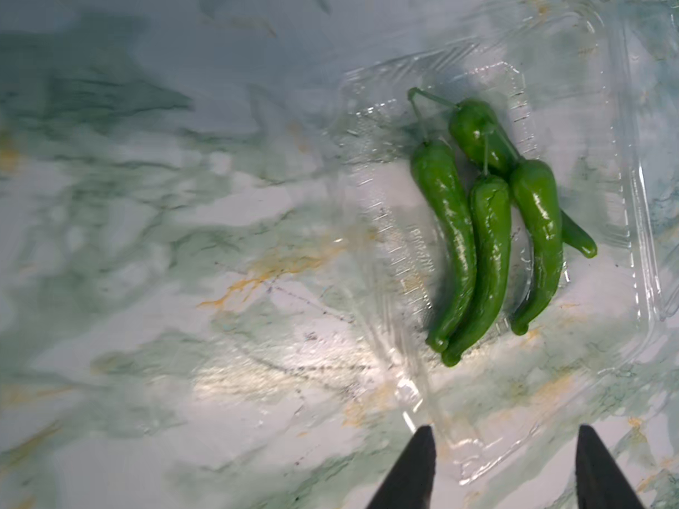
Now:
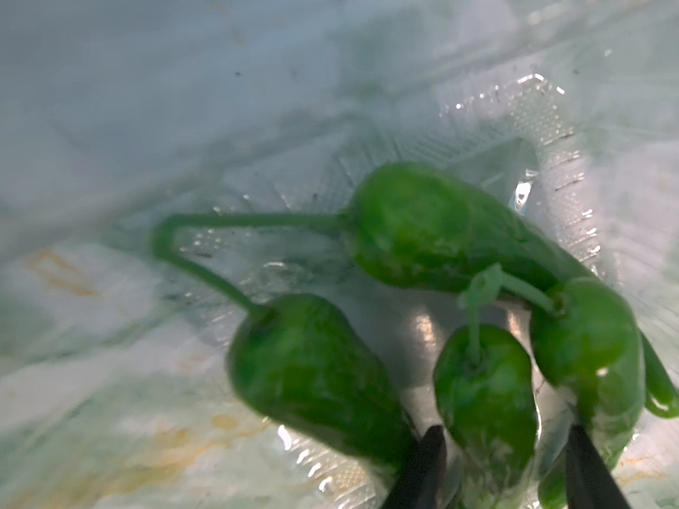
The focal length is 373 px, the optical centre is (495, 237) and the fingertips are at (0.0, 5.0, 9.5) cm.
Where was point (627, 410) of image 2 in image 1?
[551, 222]
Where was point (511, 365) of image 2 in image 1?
[500, 184]
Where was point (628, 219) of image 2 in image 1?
[551, 142]
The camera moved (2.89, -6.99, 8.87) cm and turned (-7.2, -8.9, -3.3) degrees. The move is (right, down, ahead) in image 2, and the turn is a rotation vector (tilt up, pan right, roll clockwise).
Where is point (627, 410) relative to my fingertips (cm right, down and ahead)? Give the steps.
Same point in image 1: (551, 222)
Lens distortion: small
Corrected for the turn = (551, 222) rotated by (7.2, 8.9, 3.3) degrees = (616, 178)
Disparity in y = 178 - 410 = -232 px
Pixels from centre = 178 - 237 = -59 px
Depth = (focal length * move down - pixels from centre * move ahead) / disparity = (373 * (-6.99) - (-59) * 8.87) / (-232) = (-2607.27 - (-523.33)) / (-232) = -2083.94 / (-232) = 9.0 cm
Right of the camera ≈ 3.2 cm
Down from the camera ≈ 3.9 cm
Offset = (right, down, depth) - fingertips = (3.2, 3.9, 9.0) - (0.0, 5.0, 9.5) = (3.2, -1.1, -0.5) cm
Between the fingers? maybe
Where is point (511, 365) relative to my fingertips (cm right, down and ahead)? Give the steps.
Same point in image 1: (500, 184)
Lens distortion: small
Corrected for the turn = (500, 184) rotated by (7.2, 8.9, 3.3) degrees = (564, 136)
Disparity in y = 136 - 365 = -229 px
Pixels from centre = 136 - 237 = -101 px
Depth = (focal length * move down - pixels from centre * move ahead) / disparity = (373 * (-6.99) - (-101) * 8.87) / (-229) = (-2607.27 - (-895.87)) / (-229) = -1711.4 / (-229) = 7.5 cm
Right of the camera ≈ 0.3 cm
Down from the camera ≈ 2.4 cm
Offset = (right, down, depth) - fingertips = (0.3, 2.4, 7.5) - (0.0, 5.0, 9.5) = (0.3, -2.6, -2.0) cm
Between the fingers? no
